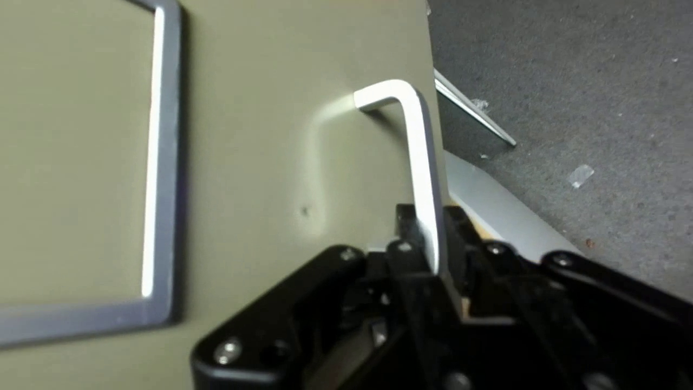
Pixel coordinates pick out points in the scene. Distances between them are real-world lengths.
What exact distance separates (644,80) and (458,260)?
1288 millimetres

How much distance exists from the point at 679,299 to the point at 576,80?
1308mm

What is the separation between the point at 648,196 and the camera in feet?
3.507

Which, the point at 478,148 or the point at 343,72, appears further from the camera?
the point at 478,148

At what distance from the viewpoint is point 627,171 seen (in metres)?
1.103

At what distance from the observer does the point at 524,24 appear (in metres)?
1.313

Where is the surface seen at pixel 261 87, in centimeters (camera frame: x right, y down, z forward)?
(-3.5, -4.3, 16.1)

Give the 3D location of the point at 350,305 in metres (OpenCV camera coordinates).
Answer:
(0.000, 0.034, 0.120)

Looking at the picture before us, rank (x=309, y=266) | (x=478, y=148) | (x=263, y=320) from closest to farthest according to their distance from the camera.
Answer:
(x=263, y=320)
(x=309, y=266)
(x=478, y=148)

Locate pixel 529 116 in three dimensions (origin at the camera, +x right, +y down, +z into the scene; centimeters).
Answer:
(57.2, -25.0, 126.5)

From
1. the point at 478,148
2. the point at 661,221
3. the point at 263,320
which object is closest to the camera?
the point at 263,320

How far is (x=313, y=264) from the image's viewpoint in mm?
117

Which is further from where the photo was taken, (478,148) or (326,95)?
(478,148)

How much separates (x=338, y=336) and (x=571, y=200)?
123.9 cm

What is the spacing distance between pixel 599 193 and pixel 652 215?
133 mm

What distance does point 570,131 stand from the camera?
1.194 meters

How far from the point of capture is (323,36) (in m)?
0.195

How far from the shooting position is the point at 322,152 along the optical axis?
0.173 metres

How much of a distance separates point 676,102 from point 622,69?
0.163m

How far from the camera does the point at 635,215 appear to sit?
3.537 feet

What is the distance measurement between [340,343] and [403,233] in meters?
0.046

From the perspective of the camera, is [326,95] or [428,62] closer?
[326,95]

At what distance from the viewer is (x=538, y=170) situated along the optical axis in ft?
4.038
